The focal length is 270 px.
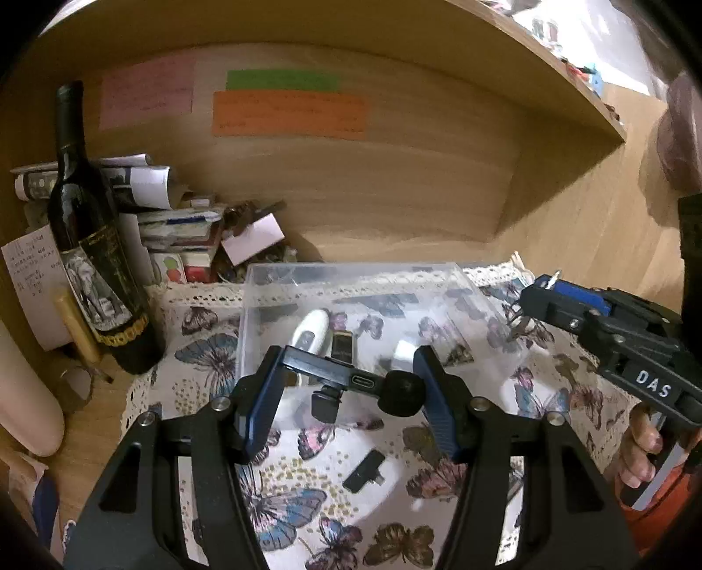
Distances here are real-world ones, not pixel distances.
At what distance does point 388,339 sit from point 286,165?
260 millimetres

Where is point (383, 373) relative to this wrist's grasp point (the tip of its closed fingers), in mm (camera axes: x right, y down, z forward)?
(34, 60, 139)

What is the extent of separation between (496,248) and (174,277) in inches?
22.16

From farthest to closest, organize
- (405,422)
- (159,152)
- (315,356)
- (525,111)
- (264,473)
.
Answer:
1. (525,111)
2. (159,152)
3. (405,422)
4. (264,473)
5. (315,356)

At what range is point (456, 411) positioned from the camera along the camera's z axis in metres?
0.072

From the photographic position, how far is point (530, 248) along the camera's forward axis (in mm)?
417

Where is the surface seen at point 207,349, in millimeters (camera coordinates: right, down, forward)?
(-150, 70, 247)

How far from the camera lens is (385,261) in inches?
18.40

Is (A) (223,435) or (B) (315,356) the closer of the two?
(A) (223,435)

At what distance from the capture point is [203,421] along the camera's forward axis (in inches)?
2.50

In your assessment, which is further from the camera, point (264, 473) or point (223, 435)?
point (264, 473)

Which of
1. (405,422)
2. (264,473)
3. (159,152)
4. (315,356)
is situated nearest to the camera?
(315,356)

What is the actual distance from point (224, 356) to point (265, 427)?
200 millimetres

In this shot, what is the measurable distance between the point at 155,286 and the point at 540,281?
1.154 feet

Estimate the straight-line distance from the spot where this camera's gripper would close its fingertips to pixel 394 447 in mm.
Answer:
136

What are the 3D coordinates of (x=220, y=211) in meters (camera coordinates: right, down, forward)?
(-0.139, -0.075, 0.254)

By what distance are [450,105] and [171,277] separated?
445mm

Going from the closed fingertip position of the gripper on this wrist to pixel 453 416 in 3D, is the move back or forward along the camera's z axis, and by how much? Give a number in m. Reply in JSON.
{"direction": "back", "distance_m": 0.060}

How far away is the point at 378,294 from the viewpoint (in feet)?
1.238

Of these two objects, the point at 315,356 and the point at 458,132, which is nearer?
the point at 315,356

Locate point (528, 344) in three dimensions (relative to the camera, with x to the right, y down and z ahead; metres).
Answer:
(0.260, 0.090, 0.327)

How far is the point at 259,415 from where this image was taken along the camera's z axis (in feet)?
0.244

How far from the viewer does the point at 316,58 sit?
0.247 meters

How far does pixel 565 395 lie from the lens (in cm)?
24.1

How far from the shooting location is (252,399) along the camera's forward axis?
77mm

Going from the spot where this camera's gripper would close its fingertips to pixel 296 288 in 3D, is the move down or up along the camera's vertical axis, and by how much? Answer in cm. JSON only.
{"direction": "up", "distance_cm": 2.8}

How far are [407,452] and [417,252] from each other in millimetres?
354
